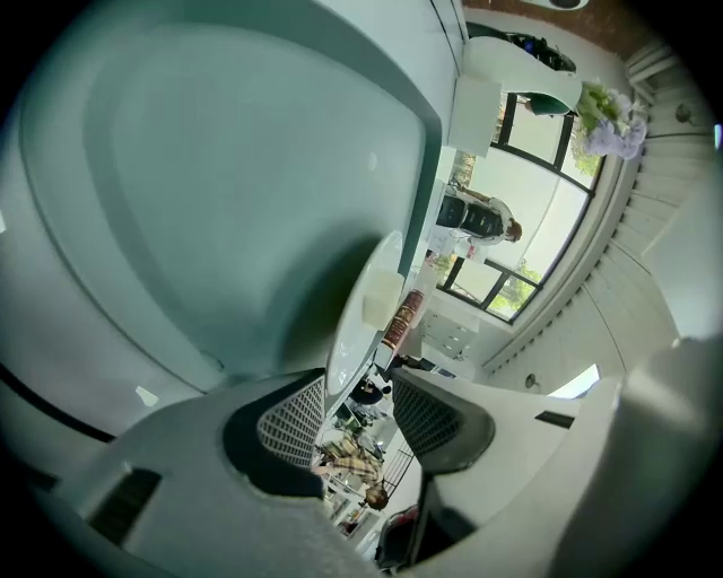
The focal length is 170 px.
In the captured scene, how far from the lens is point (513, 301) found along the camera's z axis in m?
2.533

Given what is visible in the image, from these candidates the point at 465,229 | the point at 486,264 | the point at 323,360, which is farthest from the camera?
the point at 486,264

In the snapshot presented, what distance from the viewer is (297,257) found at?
8.4 cm

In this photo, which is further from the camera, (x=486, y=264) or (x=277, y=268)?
(x=486, y=264)

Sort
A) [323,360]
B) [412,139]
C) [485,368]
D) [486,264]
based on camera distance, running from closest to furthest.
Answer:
[412,139], [323,360], [486,264], [485,368]

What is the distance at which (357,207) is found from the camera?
106 mm

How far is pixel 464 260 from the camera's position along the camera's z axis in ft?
9.072

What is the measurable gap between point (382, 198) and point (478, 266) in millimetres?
3281

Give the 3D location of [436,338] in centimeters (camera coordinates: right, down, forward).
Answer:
(143.2, 98.1, 303.0)

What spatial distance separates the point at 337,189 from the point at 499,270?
3.353 metres

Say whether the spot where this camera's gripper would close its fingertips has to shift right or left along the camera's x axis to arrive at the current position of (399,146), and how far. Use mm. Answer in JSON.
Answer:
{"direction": "right", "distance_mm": 22}

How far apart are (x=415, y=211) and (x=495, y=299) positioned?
354.7cm

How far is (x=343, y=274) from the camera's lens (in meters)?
0.131

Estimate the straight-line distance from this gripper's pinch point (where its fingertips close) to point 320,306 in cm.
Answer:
5.6

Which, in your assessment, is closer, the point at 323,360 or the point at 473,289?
the point at 323,360

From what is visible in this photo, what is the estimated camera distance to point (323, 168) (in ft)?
0.227

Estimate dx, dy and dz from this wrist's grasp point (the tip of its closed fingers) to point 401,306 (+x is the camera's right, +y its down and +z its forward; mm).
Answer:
(108, 4, 376)

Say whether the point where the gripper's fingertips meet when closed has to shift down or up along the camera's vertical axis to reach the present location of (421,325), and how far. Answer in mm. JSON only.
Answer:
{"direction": "down", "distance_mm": 663}

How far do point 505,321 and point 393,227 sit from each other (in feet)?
12.566

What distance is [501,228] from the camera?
1.310 metres

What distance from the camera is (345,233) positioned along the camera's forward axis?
108 mm

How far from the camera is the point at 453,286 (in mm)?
3136

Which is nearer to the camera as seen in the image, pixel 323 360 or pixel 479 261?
pixel 323 360

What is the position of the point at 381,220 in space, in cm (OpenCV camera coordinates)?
(1.7, -5.8, 14.3)

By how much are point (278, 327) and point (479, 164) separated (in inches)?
122.55

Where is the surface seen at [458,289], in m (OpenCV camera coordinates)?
(1.910, 0.053, 3.115)

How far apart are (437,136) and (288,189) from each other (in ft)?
0.583
